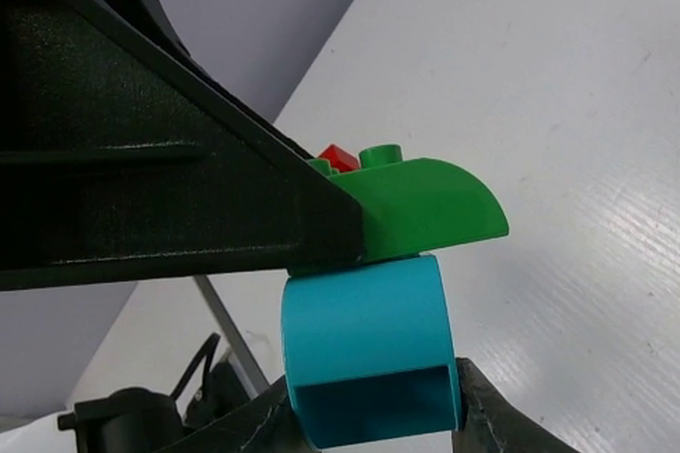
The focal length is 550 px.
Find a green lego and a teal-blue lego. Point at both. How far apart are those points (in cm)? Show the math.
Green lego: at (422, 204), depth ≈ 11.2 cm
Teal-blue lego: at (367, 339), depth ≈ 10.9 cm
Gap across the image ≈ 3.0 cm
Depth gap = 11.2 - 10.9 = 0.3 cm
Total distance = √(gap across the image² + depth gap²) = √(3.0² + 0.3²) = 3.0 cm
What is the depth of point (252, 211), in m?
0.11
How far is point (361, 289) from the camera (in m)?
0.11
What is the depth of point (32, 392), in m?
0.66
